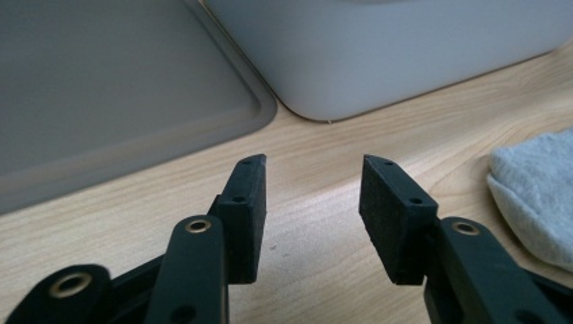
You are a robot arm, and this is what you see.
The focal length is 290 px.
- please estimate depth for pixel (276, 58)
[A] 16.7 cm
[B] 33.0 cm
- [A] 16.7 cm
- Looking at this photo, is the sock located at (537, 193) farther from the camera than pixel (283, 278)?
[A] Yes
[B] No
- [A] Yes
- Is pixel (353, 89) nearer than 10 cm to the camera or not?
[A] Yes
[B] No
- [B] No
